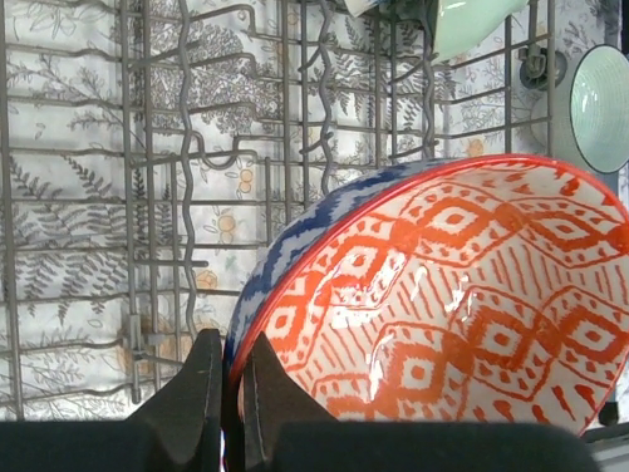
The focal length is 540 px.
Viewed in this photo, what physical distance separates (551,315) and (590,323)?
0.010 meters

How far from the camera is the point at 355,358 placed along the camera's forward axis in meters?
0.182

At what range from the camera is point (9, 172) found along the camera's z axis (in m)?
0.284

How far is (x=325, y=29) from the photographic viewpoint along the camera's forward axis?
0.407 meters

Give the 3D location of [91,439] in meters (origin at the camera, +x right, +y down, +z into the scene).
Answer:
(-0.014, 0.013, 0.032)

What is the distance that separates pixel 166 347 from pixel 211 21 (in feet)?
0.717

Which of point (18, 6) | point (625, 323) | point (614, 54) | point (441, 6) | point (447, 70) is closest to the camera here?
point (625, 323)

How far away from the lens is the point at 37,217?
0.299 metres

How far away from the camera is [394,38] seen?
44.5 cm

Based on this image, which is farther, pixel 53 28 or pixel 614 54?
pixel 614 54

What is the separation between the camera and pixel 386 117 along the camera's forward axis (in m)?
0.450

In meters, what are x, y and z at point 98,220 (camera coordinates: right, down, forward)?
(-0.133, -0.010, 0.319)

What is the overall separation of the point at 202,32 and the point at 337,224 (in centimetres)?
29.2

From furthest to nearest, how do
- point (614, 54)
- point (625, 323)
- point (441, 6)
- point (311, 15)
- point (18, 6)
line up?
1. point (614, 54)
2. point (311, 15)
3. point (441, 6)
4. point (18, 6)
5. point (625, 323)

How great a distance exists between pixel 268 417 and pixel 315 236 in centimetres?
4.1

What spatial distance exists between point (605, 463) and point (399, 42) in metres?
0.534

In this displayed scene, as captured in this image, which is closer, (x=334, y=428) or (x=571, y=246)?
(x=334, y=428)

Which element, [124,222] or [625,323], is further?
[124,222]

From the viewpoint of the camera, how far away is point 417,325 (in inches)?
7.28

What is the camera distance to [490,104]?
0.522 metres

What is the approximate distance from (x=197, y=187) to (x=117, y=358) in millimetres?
123

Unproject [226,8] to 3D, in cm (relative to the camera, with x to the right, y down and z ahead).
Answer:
(-5.4, -13.8, 33.1)

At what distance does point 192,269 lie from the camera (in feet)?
1.166
